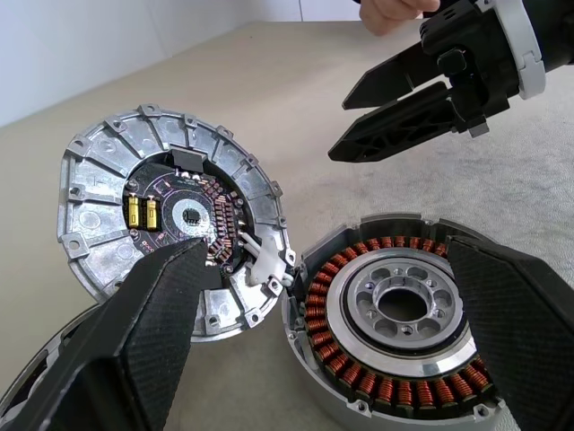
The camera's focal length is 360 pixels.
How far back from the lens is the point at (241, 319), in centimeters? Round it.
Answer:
About 12cm.
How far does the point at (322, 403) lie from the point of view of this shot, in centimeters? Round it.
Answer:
12cm from the camera.
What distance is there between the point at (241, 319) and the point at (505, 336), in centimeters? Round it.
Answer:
Roughly 8cm in a straight line.
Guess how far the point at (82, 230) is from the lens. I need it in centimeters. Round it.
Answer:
The camera is 9cm from the point at (82, 230).
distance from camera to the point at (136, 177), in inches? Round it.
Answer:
It's about 5in away.
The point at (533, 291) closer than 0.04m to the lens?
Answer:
No
